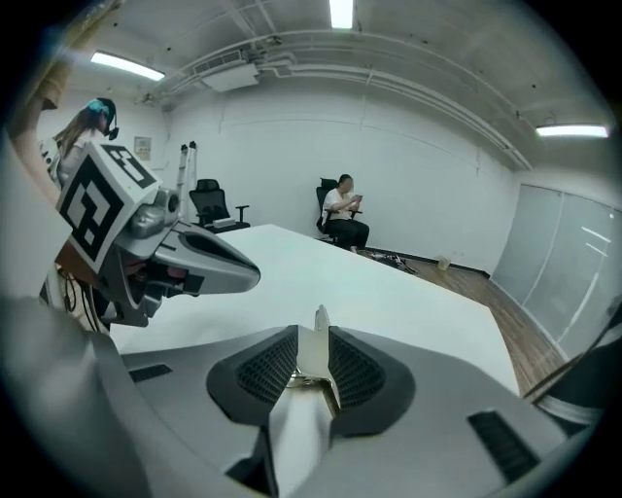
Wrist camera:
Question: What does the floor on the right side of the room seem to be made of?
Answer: It seems to be made of wood or wood-look planks.

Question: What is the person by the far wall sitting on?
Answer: The person is sitting on a black office chair.

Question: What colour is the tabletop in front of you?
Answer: White

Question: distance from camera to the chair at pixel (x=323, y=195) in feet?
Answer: 6.9

